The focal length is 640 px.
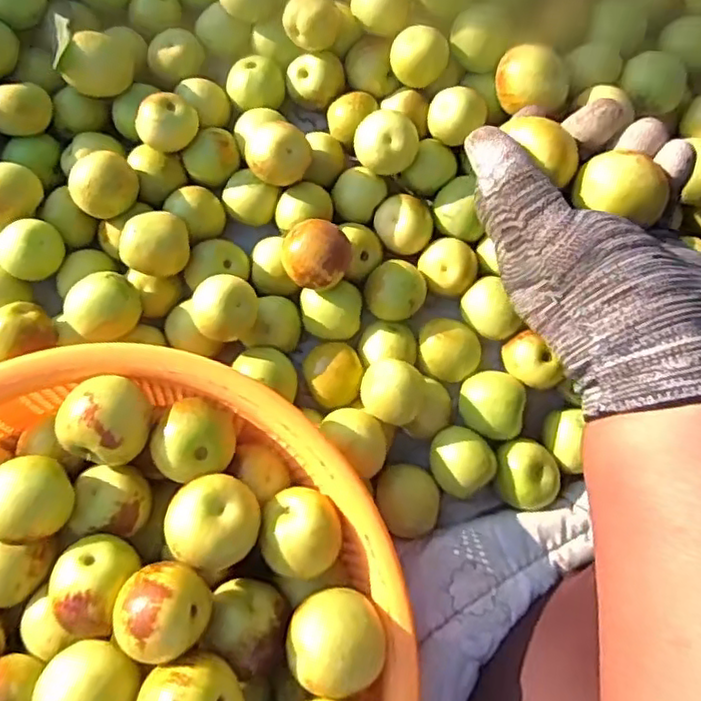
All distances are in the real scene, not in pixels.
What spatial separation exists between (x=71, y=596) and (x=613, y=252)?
0.842 feet

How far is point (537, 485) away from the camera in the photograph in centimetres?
35.8

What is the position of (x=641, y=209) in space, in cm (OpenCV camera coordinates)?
(12.5, -6.3, 27.7)

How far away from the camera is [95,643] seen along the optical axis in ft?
0.902

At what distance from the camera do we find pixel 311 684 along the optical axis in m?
0.275

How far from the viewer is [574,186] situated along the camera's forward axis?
0.291 meters

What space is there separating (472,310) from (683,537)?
0.170 metres

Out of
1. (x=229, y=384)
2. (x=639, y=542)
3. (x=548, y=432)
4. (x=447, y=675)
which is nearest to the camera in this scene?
(x=639, y=542)

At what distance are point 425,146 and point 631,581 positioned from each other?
0.248 metres

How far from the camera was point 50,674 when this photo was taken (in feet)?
0.872

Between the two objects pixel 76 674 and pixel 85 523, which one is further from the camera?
pixel 85 523

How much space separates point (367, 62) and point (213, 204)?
5.17 inches

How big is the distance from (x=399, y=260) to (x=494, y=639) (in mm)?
199

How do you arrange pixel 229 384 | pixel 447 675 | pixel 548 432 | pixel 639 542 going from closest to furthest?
1. pixel 639 542
2. pixel 229 384
3. pixel 447 675
4. pixel 548 432

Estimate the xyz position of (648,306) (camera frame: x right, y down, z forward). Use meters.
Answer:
(0.113, -0.019, 0.251)

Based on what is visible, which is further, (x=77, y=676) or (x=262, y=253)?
(x=262, y=253)

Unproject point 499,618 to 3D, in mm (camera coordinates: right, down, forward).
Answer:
(72, 127, 344)

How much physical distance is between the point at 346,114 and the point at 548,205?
163mm

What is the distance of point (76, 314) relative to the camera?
12.83 inches

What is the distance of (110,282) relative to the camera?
331 millimetres

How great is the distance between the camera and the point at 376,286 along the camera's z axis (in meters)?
0.371

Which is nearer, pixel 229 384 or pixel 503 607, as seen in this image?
pixel 229 384

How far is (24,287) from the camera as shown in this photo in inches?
13.49
